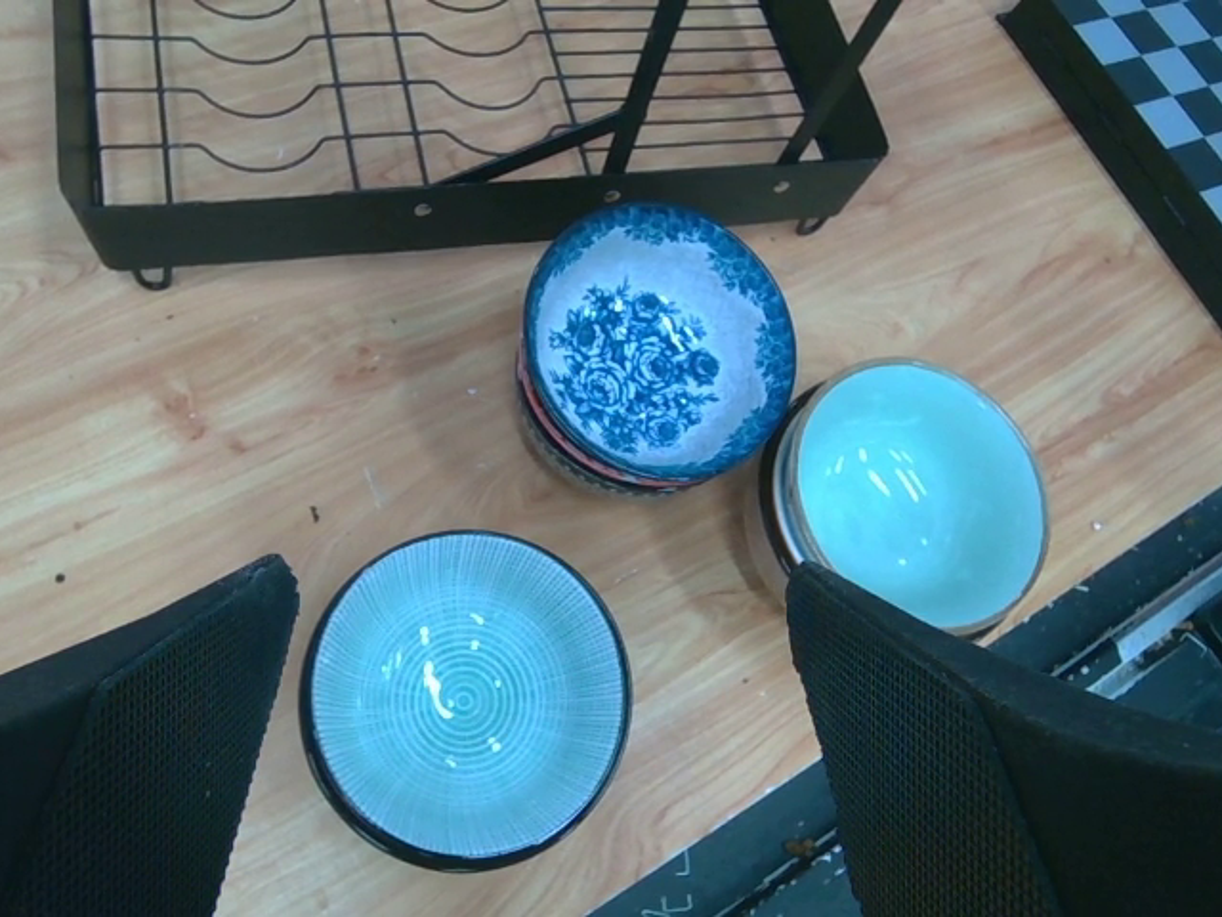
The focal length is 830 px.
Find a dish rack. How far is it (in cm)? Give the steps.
Position in the image: (287, 128)
Endpoints: (58, 144), (886, 144)
Apparent size = 886 - 58 = 828 px
True size ≈ 41.4 cm
Depth = focal length * true size / apparent size = 830 * 41.4 / 828 = 41.5 cm
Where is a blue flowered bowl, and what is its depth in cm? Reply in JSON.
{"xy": [659, 333], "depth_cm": 38.7}
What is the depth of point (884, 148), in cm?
44.2
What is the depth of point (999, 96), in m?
0.568
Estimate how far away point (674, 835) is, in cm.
36.3
